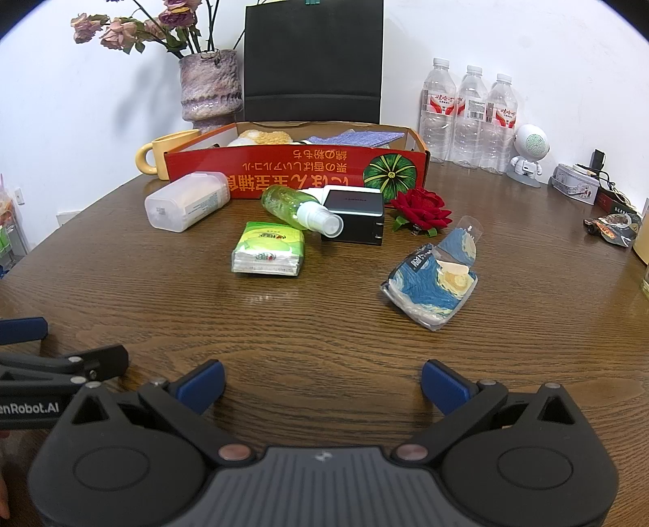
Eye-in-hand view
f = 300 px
Tell me if the spot at pixel 405,281 is farther away than the spot at pixel 543,209. Yes or no?
no
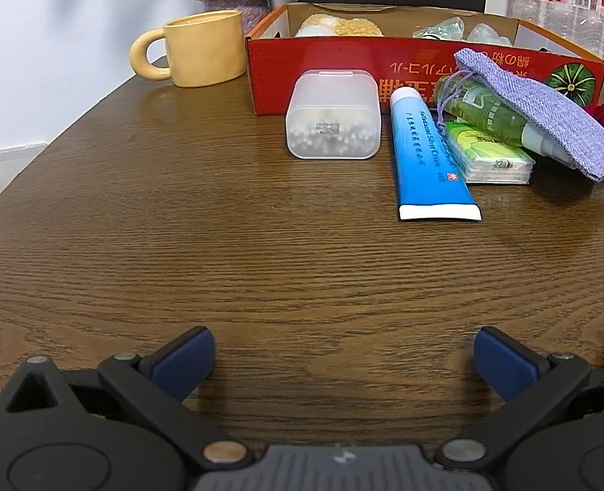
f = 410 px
Tell me if the spot at pixel 115,175 is farther away than the spot at pixel 142,134. Yes or no?
no
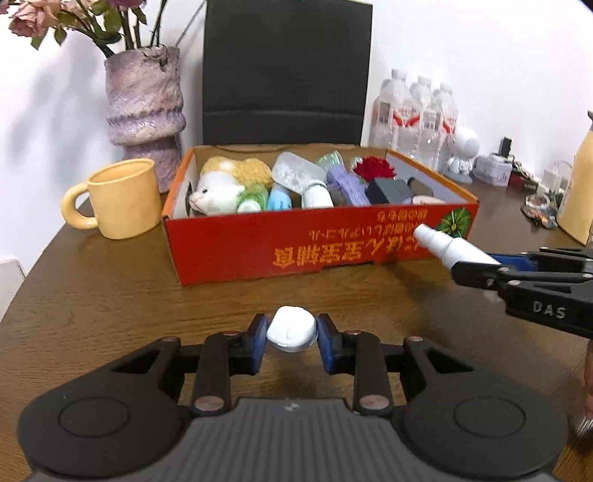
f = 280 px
Tell me if the spot at pixel 322,293 is farther away than the spot at pixel 220,118. Yes or no?
no
